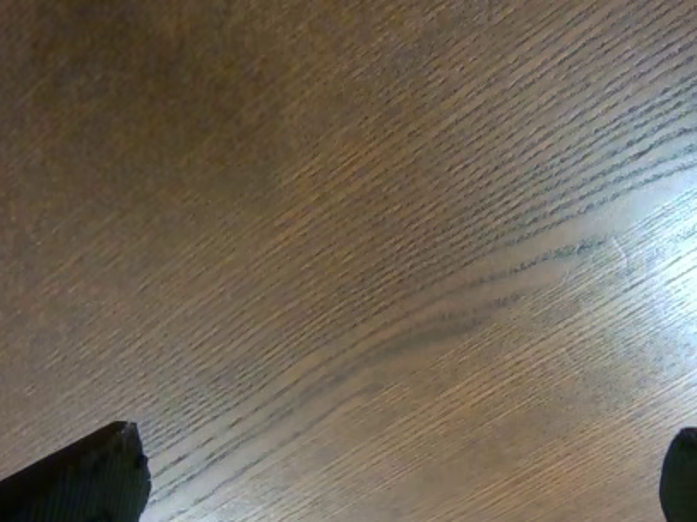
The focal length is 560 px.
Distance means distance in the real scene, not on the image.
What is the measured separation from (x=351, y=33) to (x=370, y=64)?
0.010 metres

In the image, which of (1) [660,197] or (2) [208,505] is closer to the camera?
(1) [660,197]

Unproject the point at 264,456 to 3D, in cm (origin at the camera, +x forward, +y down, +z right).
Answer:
(22.8, 7.8, -3.3)

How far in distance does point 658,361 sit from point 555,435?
0.050 m

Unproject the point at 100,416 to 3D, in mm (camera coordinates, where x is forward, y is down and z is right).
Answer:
(226, 60, -95)

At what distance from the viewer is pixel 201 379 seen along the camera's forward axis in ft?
0.712

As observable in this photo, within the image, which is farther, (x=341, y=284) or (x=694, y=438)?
(x=341, y=284)

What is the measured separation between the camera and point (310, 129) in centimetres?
17.9

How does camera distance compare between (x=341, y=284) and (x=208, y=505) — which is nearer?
(x=341, y=284)

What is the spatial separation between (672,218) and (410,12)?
0.367 ft

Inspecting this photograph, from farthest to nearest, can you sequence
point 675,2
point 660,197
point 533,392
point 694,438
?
point 533,392
point 660,197
point 675,2
point 694,438

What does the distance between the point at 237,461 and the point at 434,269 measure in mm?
114

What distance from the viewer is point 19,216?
0.198m

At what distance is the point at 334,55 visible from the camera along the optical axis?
0.558 feet

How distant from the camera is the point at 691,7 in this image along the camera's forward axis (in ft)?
0.513

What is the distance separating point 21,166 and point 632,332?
0.721 ft

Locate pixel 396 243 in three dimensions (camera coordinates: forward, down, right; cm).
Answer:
(19.1, -0.6, 1.7)

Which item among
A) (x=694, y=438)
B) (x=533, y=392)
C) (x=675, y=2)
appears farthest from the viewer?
(x=533, y=392)

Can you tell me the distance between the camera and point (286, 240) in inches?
7.63

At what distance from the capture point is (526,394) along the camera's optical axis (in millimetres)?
210

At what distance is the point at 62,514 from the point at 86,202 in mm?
137

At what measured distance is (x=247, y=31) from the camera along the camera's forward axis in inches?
6.68

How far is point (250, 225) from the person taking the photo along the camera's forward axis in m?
0.193
